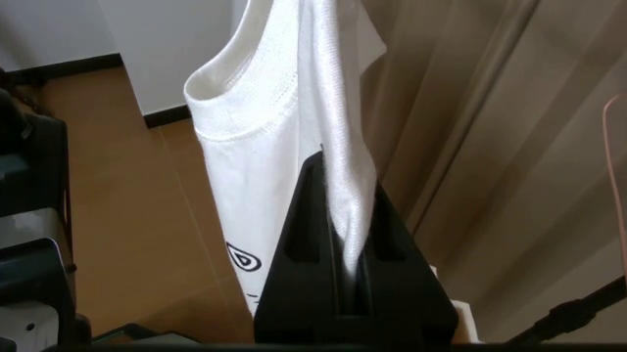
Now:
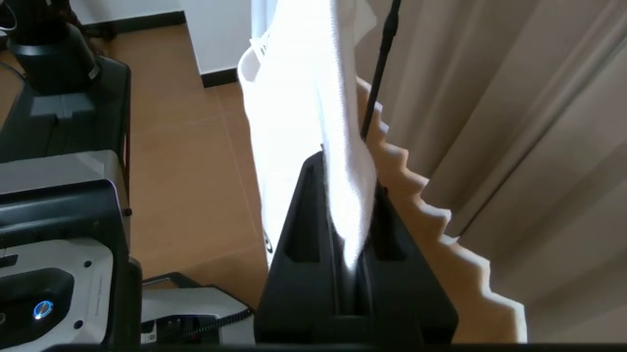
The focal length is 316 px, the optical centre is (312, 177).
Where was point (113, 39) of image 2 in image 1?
[43, 86]
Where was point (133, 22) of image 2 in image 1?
[65, 68]
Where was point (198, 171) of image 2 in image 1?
[147, 214]
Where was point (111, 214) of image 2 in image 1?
[53, 273]
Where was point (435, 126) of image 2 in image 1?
[374, 147]
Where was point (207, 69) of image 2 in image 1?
[150, 110]
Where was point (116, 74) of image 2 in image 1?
[51, 131]
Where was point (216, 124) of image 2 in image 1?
[162, 164]
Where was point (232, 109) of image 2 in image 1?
[181, 147]
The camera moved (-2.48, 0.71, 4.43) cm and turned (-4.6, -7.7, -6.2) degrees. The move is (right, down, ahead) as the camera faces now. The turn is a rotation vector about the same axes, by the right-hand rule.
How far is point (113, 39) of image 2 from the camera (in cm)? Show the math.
In image 1: (43, 86)
Lens distortion: too large to triangulate
Depth by eye ≈ 201.7 cm
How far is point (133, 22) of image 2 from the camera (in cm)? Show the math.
In image 1: (65, 68)
Lens distortion: small
Corrected for the turn = (65, 68) rotated by (4.6, 7.7, 6.2) degrees = (134, 27)
Disparity in y = 27 - 22 = 5 px, too small to triangulate
Depth by eye ≈ 203.5 cm
